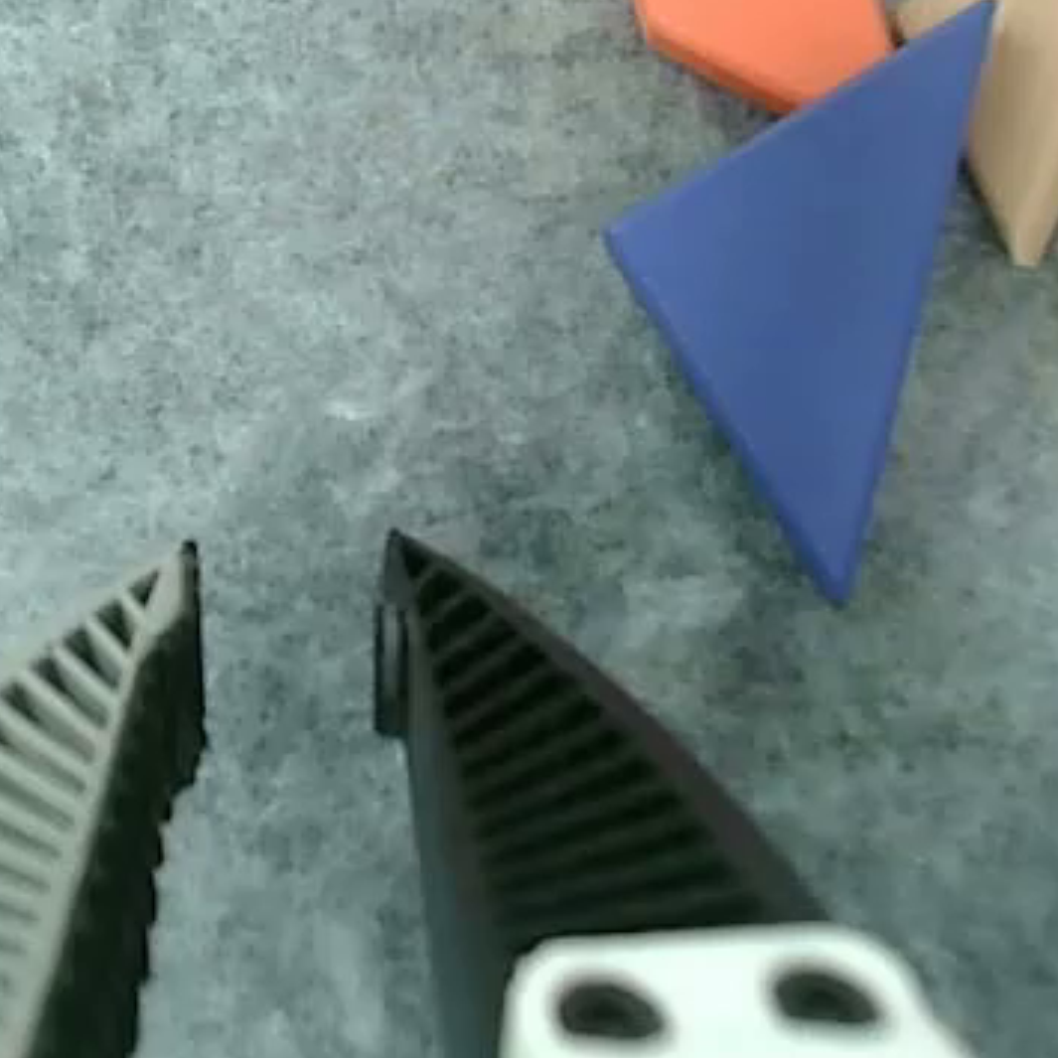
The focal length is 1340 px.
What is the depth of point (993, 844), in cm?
14.2
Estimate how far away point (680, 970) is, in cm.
7.4
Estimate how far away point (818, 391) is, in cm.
14.3
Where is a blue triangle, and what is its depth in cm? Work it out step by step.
Location: (782, 269)
Edge pixels: (613, 225), (923, 303)
Span in pixels = √((923 − 613)² + (303 − 225)²) = 320 px
Physical span ≈ 3.3 cm
Depth = focal length × physical span / span in pixels = 1340 × 3.3 / 320 = 13.8 cm
